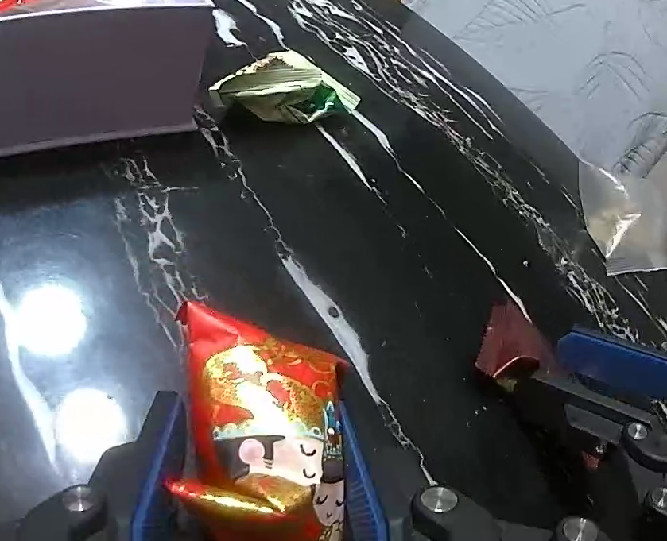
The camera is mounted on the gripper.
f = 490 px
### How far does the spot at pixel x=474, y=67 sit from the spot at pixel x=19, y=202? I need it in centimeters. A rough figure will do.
33 centimeters

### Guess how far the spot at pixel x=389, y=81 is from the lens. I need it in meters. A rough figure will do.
0.28 meters

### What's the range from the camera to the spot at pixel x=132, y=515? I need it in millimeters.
70 millimeters

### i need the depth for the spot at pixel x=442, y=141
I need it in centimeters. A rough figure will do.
25 centimeters

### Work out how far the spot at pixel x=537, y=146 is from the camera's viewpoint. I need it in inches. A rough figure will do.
12 inches

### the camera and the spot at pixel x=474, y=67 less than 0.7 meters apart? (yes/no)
yes

